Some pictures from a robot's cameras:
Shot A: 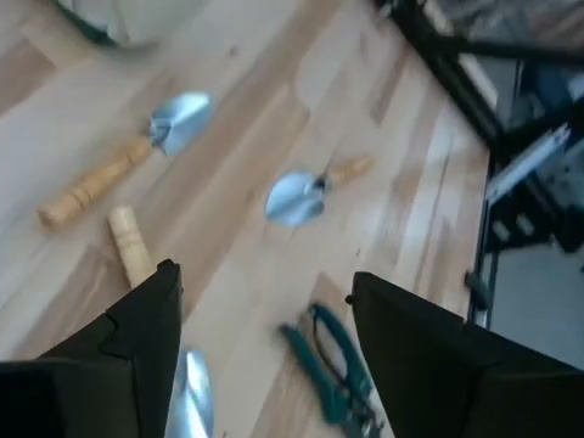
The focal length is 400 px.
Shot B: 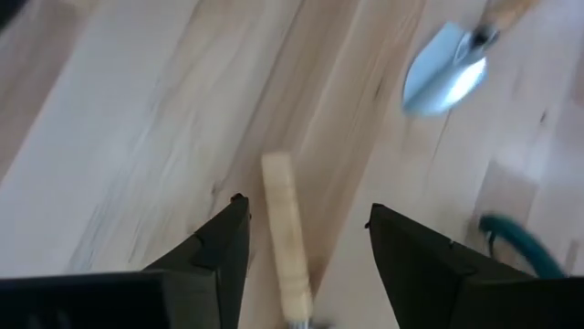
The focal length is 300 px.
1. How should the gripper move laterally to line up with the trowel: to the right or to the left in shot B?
right
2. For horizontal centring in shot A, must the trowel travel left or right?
right
